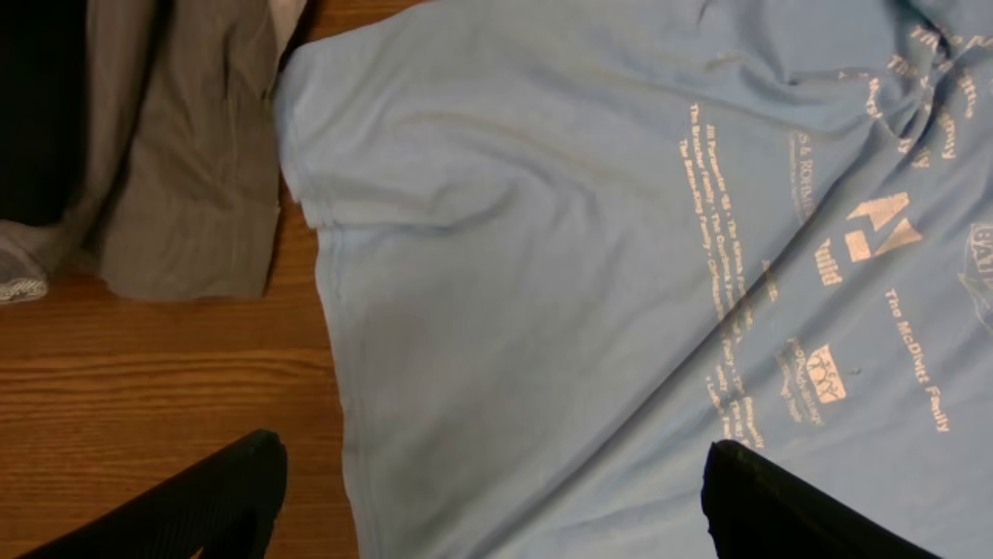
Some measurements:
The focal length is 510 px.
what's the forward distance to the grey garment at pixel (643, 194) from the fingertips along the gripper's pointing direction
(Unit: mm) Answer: Something like 241 mm.
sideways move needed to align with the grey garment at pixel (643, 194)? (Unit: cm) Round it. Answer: Should be 9 cm to the right.
